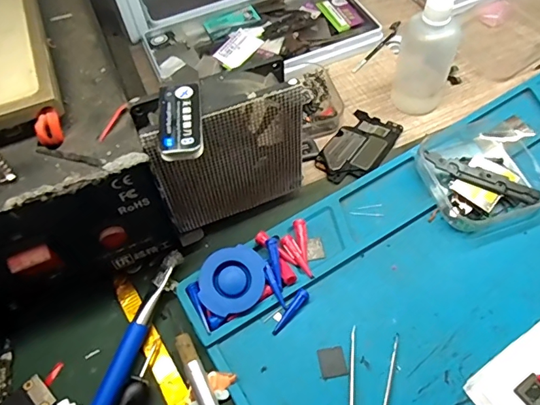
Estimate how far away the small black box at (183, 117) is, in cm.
20.2
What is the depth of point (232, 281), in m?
0.237
